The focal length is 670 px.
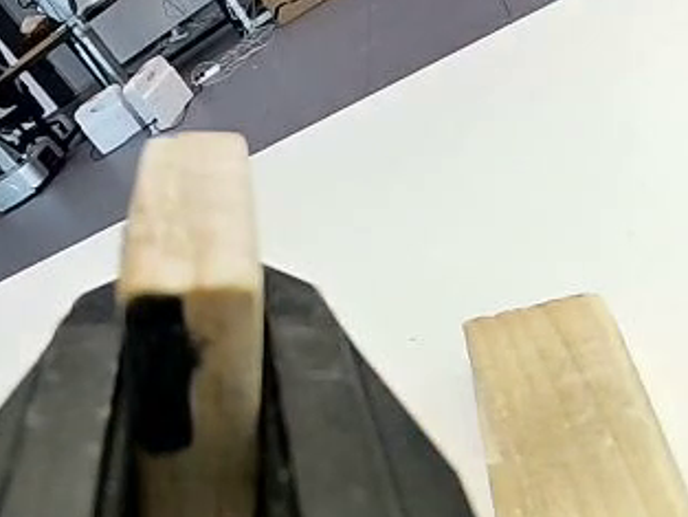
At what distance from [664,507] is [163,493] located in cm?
11.8

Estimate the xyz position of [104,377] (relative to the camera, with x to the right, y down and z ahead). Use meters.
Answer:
(-0.024, 0.012, 0.066)

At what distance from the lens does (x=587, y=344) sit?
0.606 ft

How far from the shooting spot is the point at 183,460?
2.71 inches

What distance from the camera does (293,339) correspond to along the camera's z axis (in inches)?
2.92

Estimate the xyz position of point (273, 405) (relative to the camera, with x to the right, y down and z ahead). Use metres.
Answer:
(-0.007, 0.015, 0.068)

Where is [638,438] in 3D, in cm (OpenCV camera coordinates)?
(6.3, 3.9, 16.3)

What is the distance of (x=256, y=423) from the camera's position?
0.069m

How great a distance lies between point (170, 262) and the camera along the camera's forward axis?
64 millimetres

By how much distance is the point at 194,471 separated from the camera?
7.0cm

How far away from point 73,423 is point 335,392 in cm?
2.6

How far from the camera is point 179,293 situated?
0.061m

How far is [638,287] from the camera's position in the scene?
220 millimetres

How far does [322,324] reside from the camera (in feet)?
0.256

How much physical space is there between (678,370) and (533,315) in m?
0.037

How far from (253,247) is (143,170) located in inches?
0.84
